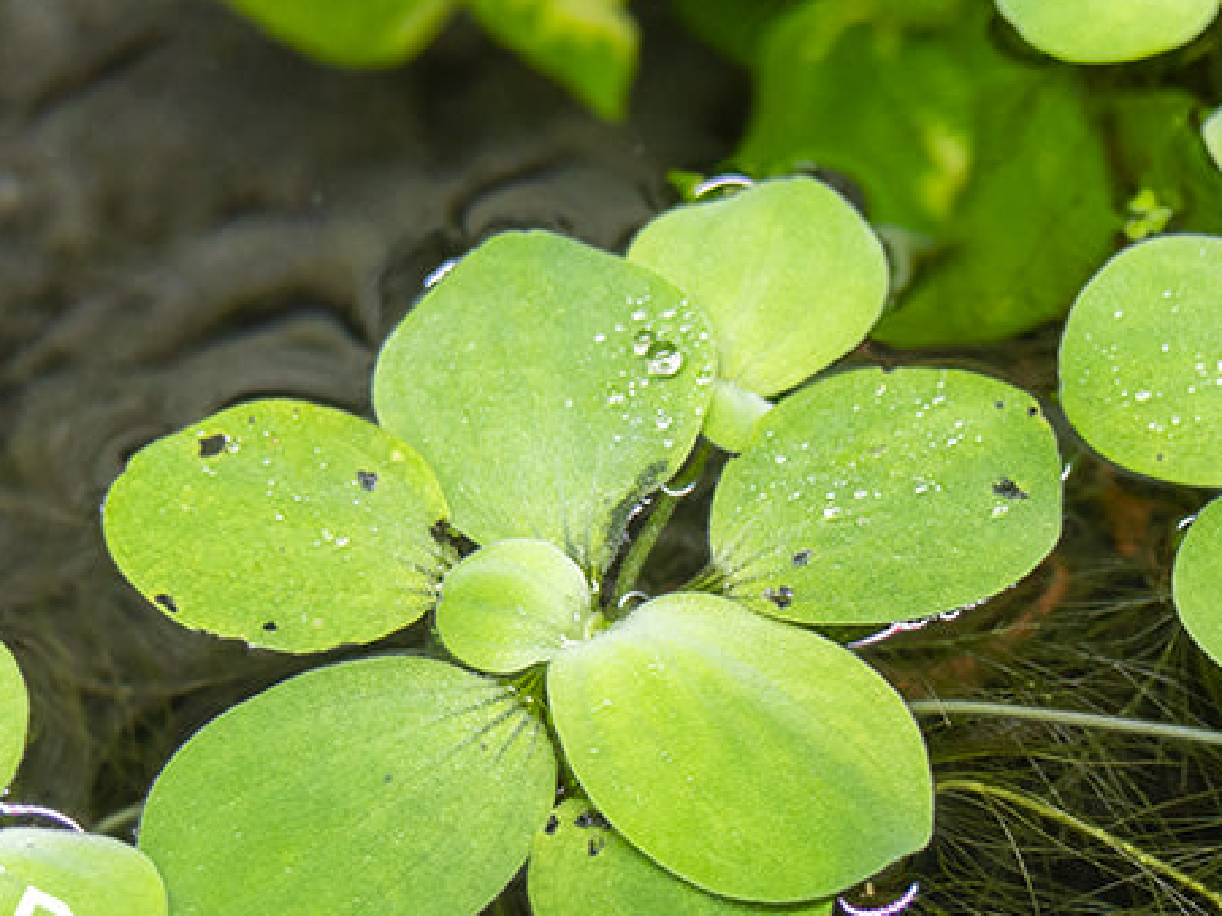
Quick one: depth of the dwarf water lettuce located at (570, 621)? Report lengths in centimetres. 14.9 centimeters
